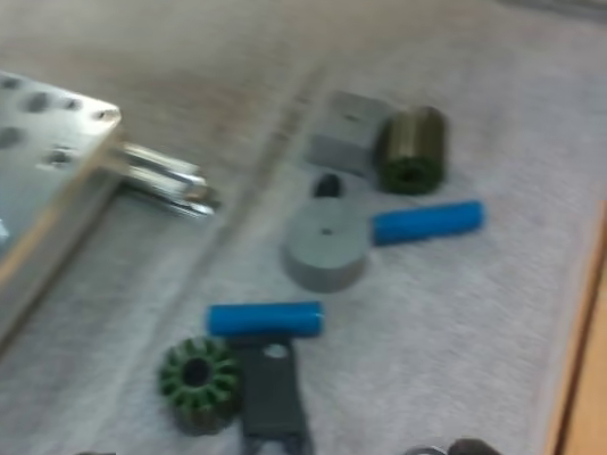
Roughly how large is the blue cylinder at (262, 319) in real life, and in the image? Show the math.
Actual size ≈ 6.3 cm
Edges: (208, 319), (323, 319)
Size in the image = 323 - 208 = 115 px
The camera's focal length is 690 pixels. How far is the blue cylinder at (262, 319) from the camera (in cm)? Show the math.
Distance = focal length * actual size / size in the image = 690 * 6.3 / 115 = 37.8 cm
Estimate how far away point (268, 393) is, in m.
0.361
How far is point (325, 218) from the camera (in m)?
0.397
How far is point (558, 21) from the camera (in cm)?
50.6
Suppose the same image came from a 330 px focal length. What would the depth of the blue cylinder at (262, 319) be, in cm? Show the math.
Distance = focal length * actual size / size in the image = 330 * 6.3 / 115 = 18.1 cm
